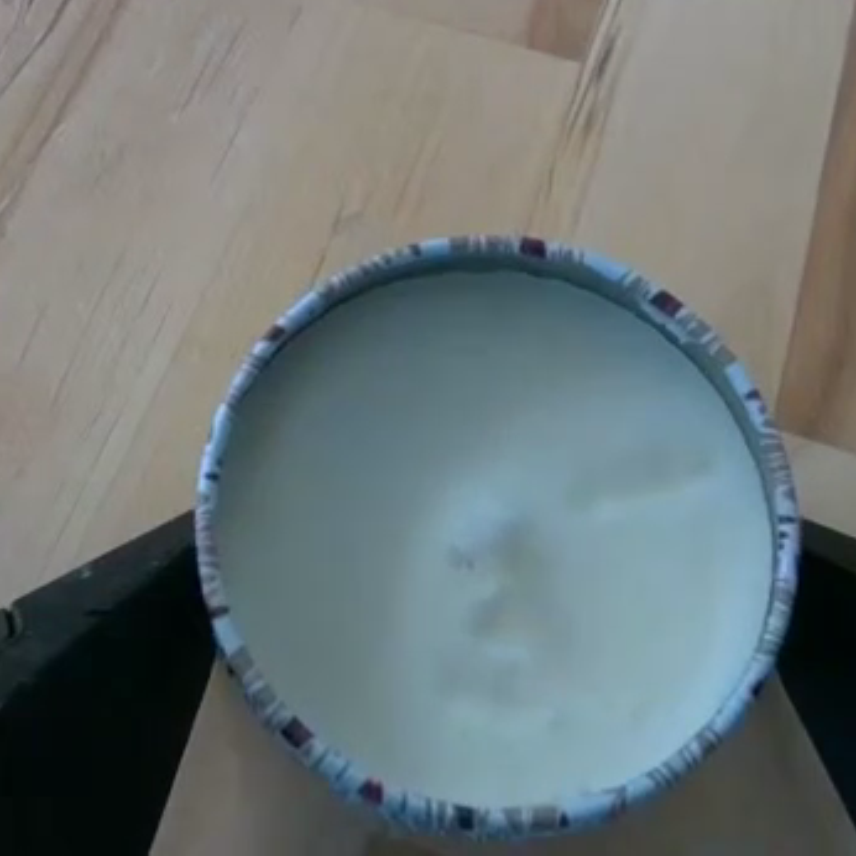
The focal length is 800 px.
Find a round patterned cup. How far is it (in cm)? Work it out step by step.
Location: (416, 810)
Endpoints: (196, 536), (797, 536)
Size in pixels = 797 - 196 = 601 px
Actual size ≈ 6.2 cm
Distance from the camera = focal length * actual size / size in pixels = 800 * 6.2 / 601 = 8.3 cm
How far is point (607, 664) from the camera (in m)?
0.085
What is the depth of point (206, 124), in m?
0.138
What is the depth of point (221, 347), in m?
0.125
